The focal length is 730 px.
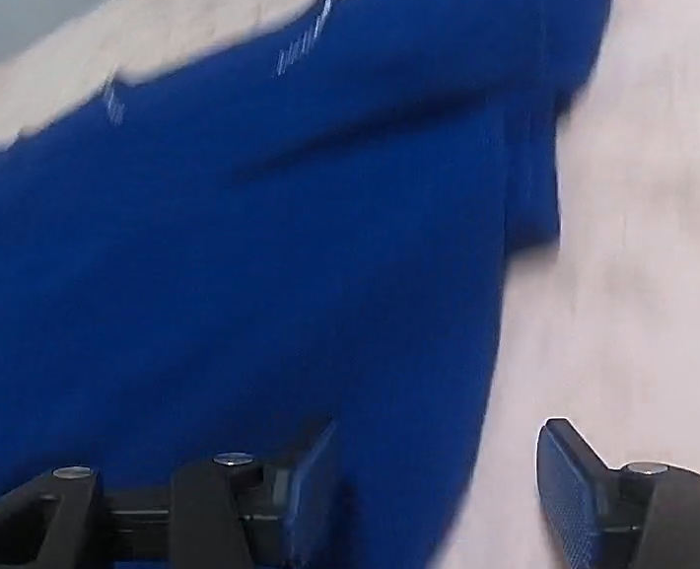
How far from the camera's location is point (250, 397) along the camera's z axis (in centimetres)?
20.9

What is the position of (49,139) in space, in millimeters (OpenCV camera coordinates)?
(-218, -101, 490)

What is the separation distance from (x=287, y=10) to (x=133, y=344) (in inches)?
12.35

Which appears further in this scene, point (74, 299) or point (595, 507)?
point (74, 299)

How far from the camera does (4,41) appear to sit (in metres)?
1.51

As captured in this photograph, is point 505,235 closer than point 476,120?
Yes

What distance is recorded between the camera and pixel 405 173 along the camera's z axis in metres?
0.26

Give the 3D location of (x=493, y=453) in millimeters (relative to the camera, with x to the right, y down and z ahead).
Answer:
(35, 42, 175)

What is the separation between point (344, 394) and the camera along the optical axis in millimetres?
204

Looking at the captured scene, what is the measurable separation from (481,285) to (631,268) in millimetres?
43

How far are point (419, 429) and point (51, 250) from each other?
23.8 centimetres

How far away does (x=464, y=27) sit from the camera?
0.32m

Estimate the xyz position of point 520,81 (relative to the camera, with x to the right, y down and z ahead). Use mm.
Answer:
(64, -77, 266)

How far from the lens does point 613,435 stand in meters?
0.16

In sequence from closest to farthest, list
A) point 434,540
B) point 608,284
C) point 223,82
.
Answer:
point 434,540 → point 608,284 → point 223,82

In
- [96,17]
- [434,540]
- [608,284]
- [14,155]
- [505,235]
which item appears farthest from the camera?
[96,17]

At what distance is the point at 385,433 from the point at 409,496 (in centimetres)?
2.1

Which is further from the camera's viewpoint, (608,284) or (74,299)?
(74,299)

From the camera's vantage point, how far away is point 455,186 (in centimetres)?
24.1

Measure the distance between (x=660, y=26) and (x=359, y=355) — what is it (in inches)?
7.52

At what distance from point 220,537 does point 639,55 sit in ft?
0.84

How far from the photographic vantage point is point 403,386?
19.8 centimetres

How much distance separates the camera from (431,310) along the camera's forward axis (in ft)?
0.70
